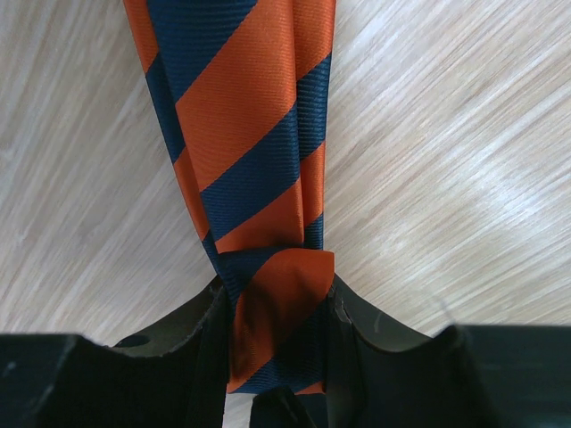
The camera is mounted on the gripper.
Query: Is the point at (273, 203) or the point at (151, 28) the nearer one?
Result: The point at (151, 28)
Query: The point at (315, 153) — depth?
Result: About 11 cm
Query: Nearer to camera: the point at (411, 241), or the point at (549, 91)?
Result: The point at (549, 91)
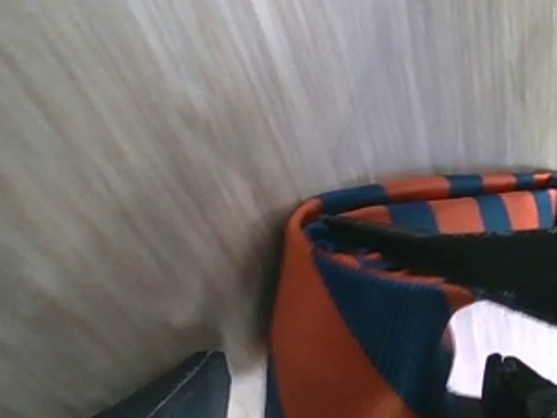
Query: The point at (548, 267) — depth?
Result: About 13 cm
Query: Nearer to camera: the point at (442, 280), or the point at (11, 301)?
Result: The point at (11, 301)
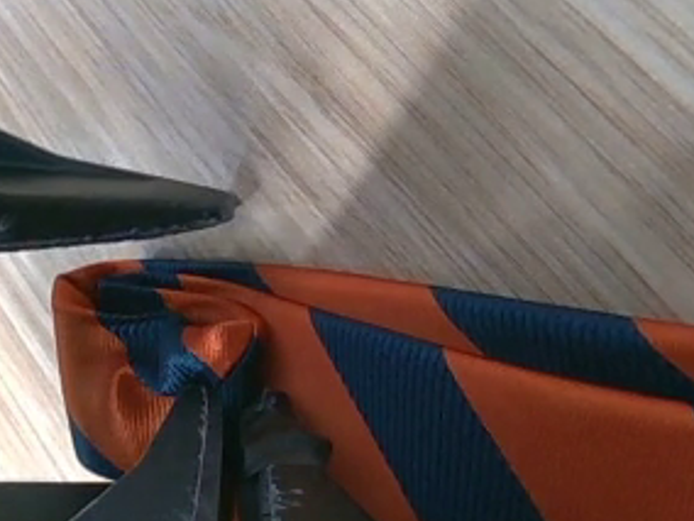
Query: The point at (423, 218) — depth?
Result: About 13 cm
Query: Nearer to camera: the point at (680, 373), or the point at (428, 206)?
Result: The point at (680, 373)
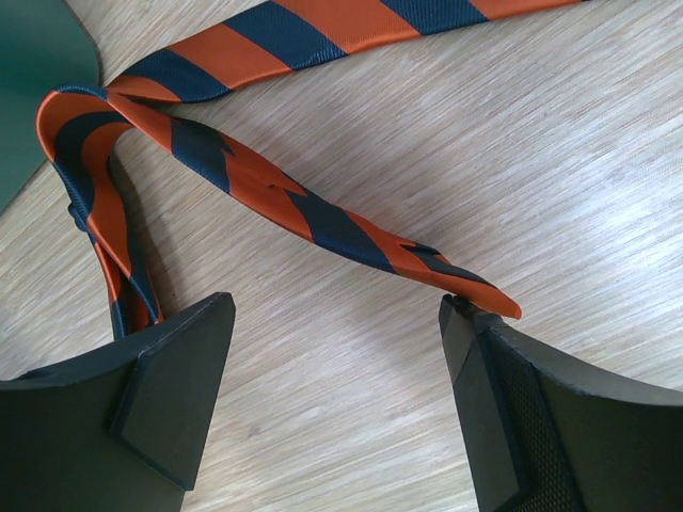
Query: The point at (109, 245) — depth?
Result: About 19 cm
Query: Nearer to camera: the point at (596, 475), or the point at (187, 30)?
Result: The point at (596, 475)
